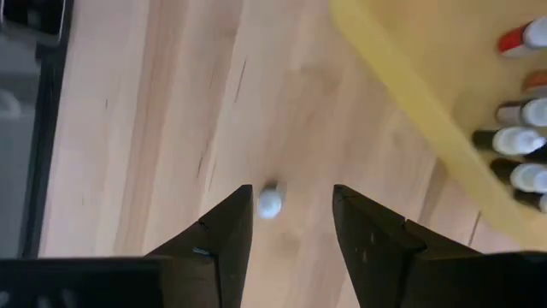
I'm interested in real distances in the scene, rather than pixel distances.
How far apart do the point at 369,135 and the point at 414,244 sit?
167 millimetres

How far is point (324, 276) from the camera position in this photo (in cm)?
23.6

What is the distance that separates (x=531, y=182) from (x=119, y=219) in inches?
12.29

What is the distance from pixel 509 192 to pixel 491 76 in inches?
3.57

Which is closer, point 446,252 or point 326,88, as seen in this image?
point 446,252

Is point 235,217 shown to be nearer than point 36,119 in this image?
Yes

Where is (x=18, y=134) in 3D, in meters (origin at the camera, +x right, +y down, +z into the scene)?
(-0.226, -0.017, 0.245)

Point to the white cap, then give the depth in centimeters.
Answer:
(269, 203), 19.4 centimeters

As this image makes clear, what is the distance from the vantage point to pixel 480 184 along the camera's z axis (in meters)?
0.22

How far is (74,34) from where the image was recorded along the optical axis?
9.06 inches

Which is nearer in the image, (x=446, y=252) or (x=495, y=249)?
(x=446, y=252)

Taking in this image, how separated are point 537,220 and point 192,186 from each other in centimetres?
27.8

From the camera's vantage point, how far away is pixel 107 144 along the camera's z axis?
23.9 centimetres

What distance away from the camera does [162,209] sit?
0.24m

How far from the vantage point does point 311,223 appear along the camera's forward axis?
232mm

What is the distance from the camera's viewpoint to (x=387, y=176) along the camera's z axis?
0.730 ft

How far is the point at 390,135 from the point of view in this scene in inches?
8.62

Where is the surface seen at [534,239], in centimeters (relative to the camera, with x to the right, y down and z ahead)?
(20.8, 6.8, 21.9)
